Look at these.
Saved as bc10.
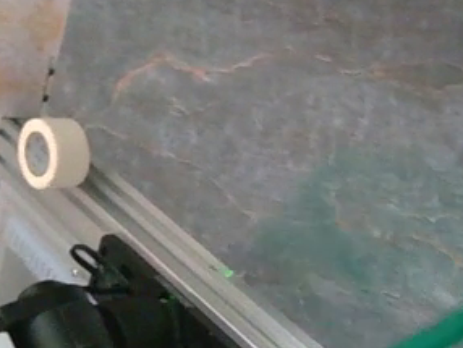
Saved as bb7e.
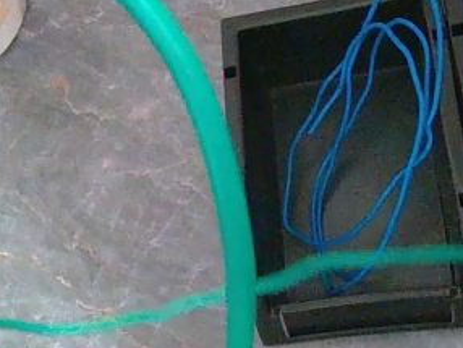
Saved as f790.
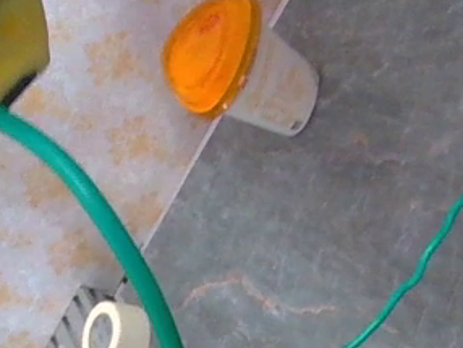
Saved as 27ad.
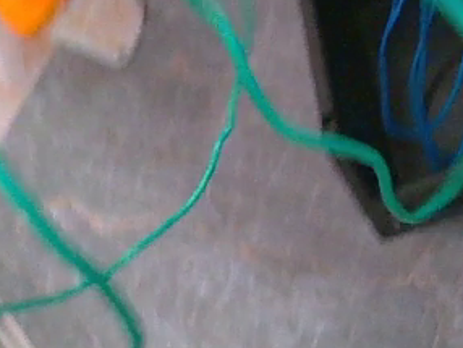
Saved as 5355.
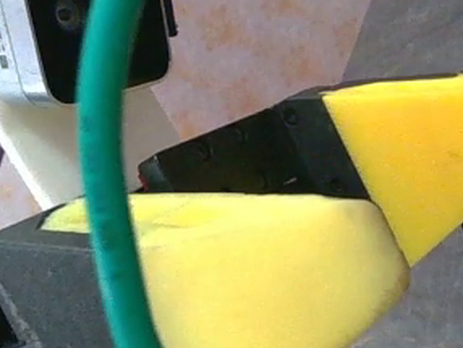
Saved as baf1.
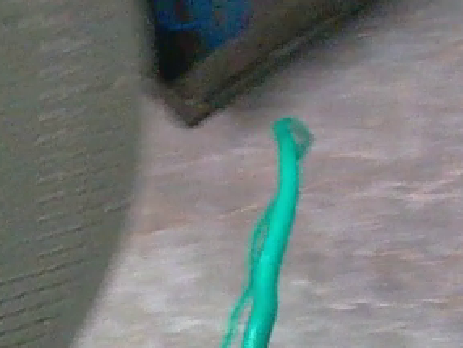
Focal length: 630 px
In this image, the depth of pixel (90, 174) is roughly 13 cm.
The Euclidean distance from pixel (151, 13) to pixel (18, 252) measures 28 cm.
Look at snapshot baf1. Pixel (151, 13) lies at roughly 39 cm from the camera.
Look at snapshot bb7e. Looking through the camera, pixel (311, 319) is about 34 cm away.
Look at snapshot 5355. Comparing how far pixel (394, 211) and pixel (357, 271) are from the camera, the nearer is pixel (357, 271).
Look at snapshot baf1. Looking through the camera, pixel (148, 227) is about 40 cm away.
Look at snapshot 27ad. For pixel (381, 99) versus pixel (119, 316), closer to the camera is pixel (381, 99).
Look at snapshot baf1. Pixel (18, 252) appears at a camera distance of 13 cm.
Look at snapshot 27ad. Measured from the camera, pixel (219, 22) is 52 cm away.
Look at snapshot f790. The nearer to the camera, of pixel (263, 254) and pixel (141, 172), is pixel (263, 254).
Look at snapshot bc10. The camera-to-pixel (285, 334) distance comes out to 46 cm.
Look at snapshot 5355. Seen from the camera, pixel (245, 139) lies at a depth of 19 cm.
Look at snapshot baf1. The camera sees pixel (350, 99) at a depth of 35 cm.
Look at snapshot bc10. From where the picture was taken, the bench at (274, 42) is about 45 cm away.
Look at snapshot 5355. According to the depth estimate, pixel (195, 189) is 17 cm from the camera.
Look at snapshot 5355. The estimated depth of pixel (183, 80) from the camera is 83 cm.
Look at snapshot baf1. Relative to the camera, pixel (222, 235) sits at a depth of 37 cm.
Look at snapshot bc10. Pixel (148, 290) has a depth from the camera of 55 cm.
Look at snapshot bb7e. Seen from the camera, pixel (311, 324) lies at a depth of 34 cm.
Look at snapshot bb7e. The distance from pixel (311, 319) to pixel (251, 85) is 14 cm.
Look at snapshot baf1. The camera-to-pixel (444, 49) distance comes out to 33 cm.
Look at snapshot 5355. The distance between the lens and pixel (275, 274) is 9 cm.
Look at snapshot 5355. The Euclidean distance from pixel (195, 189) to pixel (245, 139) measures 3 cm.
